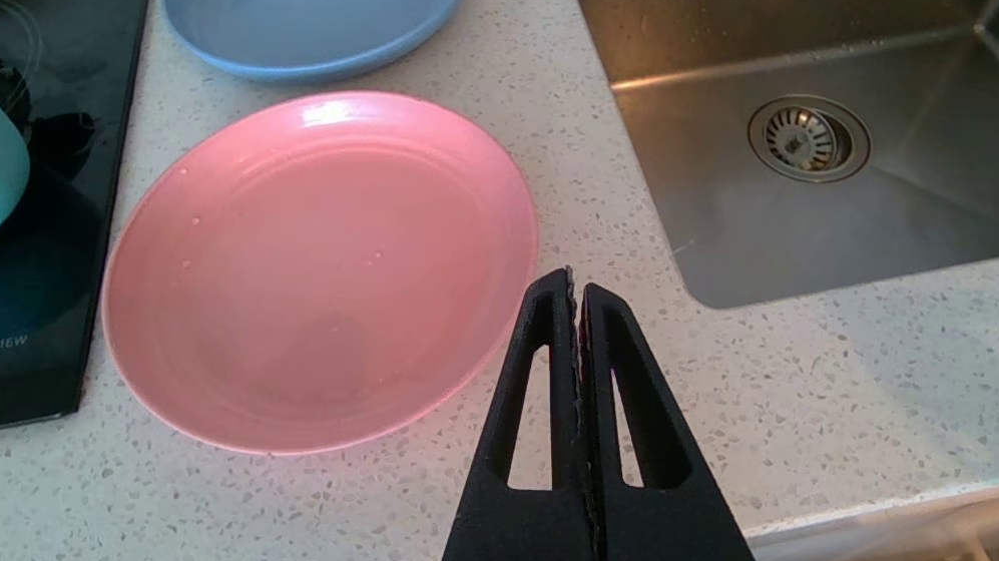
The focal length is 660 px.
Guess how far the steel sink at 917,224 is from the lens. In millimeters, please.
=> 566mm
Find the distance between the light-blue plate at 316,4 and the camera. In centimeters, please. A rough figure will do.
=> 43cm
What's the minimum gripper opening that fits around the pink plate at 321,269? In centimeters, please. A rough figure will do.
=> 19cm
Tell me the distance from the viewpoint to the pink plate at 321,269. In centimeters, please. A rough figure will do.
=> 31cm
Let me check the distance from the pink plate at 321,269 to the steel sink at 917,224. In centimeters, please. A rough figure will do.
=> 52cm
